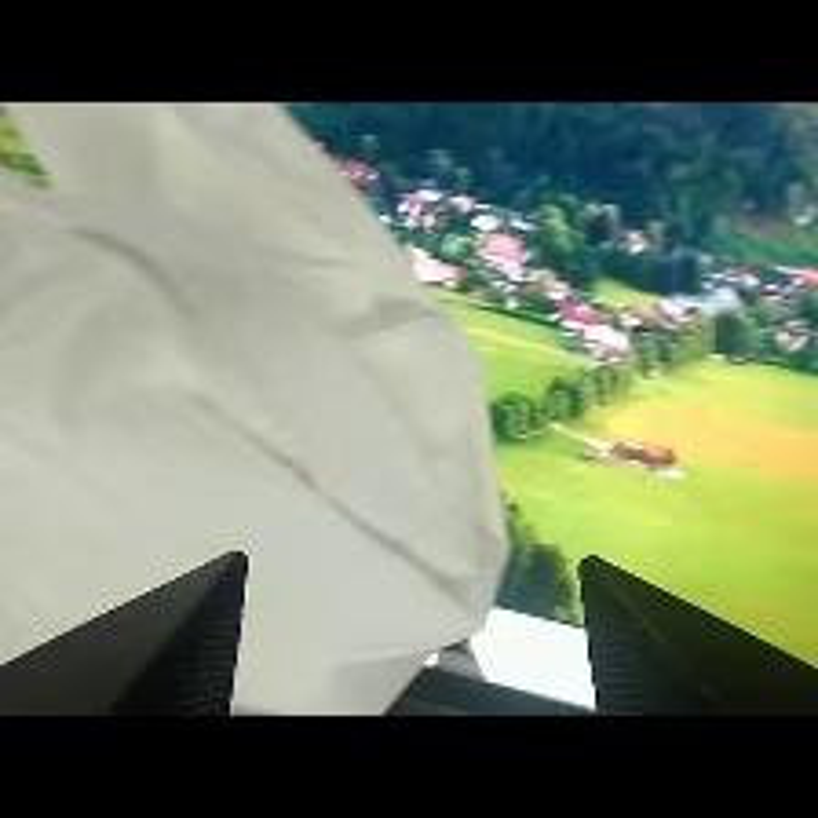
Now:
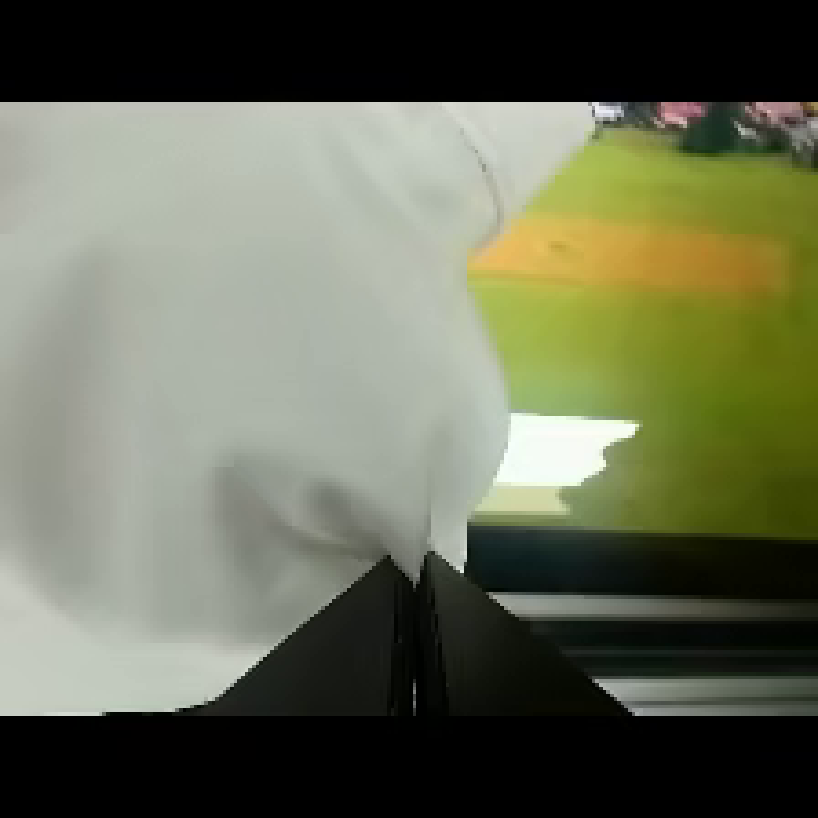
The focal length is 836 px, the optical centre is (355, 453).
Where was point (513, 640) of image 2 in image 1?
on the gripper
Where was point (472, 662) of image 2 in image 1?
on the gripper
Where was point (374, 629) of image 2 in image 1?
on the gripper
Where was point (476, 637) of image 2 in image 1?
on the gripper
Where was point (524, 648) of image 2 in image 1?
on the gripper
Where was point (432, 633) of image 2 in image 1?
on the gripper
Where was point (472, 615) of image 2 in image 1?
on the gripper
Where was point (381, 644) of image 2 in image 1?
on the gripper
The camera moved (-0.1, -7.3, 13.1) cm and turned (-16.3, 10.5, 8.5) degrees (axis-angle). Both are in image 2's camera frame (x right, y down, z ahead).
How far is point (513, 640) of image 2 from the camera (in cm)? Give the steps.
In image 1: it moves with the camera, so can't triangulate
Depth ≈ 12.1 cm
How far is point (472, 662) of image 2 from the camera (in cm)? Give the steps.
In image 1: it moves with the camera, so can't triangulate
Depth ≈ 11.5 cm
